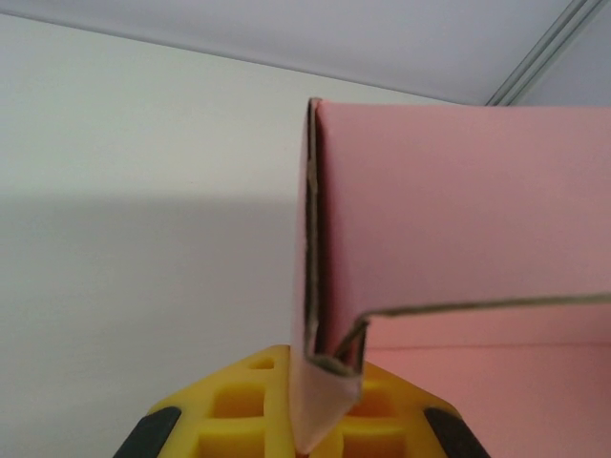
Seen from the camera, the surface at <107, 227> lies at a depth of 26.4 centimeters.
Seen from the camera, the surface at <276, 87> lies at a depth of 48.2 centimeters.
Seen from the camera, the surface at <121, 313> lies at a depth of 23.0 centimeters.
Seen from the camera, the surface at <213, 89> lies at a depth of 42.5 centimeters.
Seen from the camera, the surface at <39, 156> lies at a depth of 27.9 centimeters.
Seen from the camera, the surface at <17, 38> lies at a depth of 35.1 centimeters.
